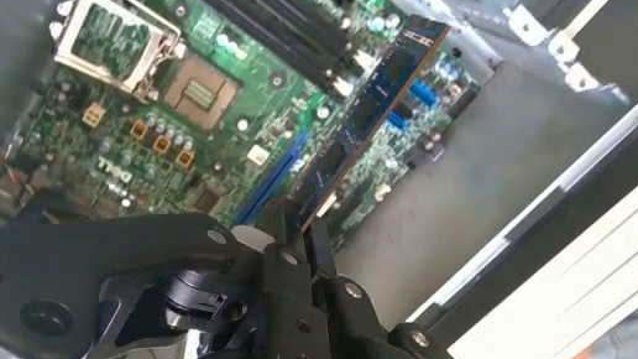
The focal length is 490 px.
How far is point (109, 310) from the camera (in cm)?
9.0
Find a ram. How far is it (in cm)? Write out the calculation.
Location: (378, 86)
Opposite edges: (300, 213), (432, 19)
Span in pixels = √((432 - 300)² + (213 - 19)²) = 235 px
Physical span ≈ 6.5 cm
Distance = focal length · physical span / span in pixels = 490 · 6.5 / 235 = 13.6 cm
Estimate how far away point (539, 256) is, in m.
0.22
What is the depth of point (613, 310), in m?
0.50
